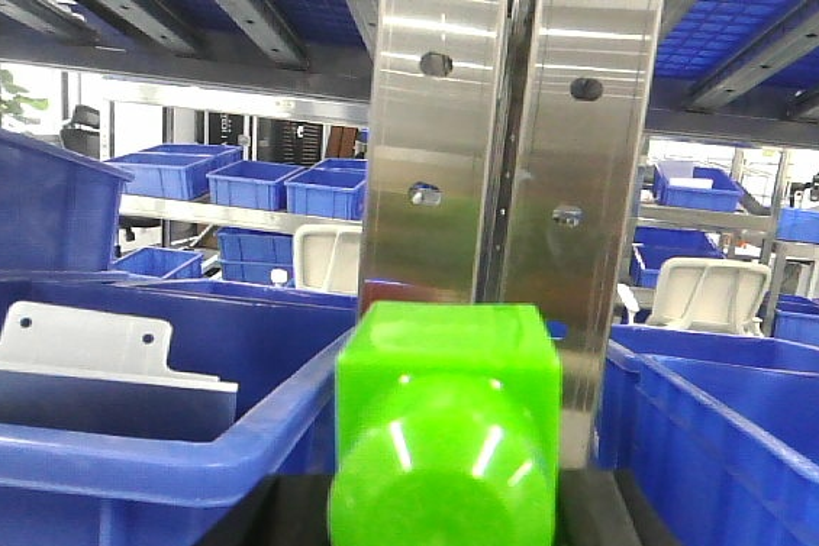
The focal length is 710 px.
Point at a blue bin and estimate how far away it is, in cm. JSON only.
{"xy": [161, 451], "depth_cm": 20.4}
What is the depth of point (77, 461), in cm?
20.0
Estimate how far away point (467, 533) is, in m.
0.086
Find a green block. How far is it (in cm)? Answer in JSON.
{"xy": [447, 436], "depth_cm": 8.7}
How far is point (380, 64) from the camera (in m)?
0.275
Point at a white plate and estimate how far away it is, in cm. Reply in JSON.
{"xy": [87, 341], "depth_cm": 22.6}
